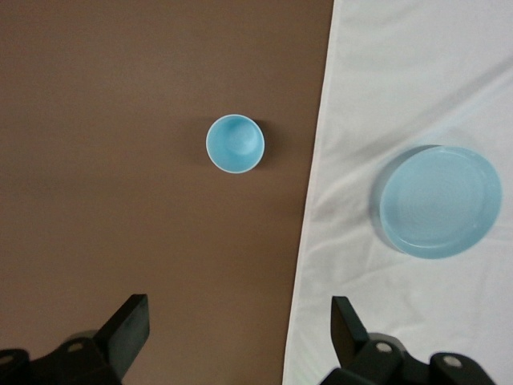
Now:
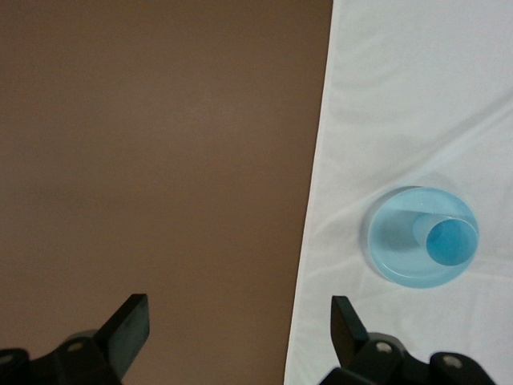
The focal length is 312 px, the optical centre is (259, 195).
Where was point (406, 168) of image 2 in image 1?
[425, 124]
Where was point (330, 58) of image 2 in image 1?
out of view
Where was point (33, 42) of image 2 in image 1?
out of view
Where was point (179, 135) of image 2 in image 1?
[153, 88]
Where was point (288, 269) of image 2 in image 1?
[288, 244]
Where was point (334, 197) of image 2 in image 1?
[341, 160]
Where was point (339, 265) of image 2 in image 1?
[345, 236]
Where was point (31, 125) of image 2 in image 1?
out of view
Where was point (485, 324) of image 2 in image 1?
[497, 292]
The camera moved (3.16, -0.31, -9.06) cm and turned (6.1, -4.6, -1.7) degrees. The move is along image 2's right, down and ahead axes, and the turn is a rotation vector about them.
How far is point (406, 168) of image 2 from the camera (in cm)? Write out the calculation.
Match in image 1: (425, 124)
Lens distortion: small
Without the rotation = (425, 124) rotated by (-6.1, 4.6, 1.7) degrees = (457, 161)
Parallax in x = 457 - 406 = 51 px
Pixels from centre = 457 - 259 = 198 px
Depth = (focal length * move right - pixels from centre * move ahead) / parallax = (312 * 3.16 - 198 * (-9.06)) / 51 = (985.92 - (-1793.88)) / 51 = 2779.8 / 51 = 54.5 cm
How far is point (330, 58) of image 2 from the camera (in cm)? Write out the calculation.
Match in image 1: out of view, so can't triangulate
Depth ~ 53.4 cm
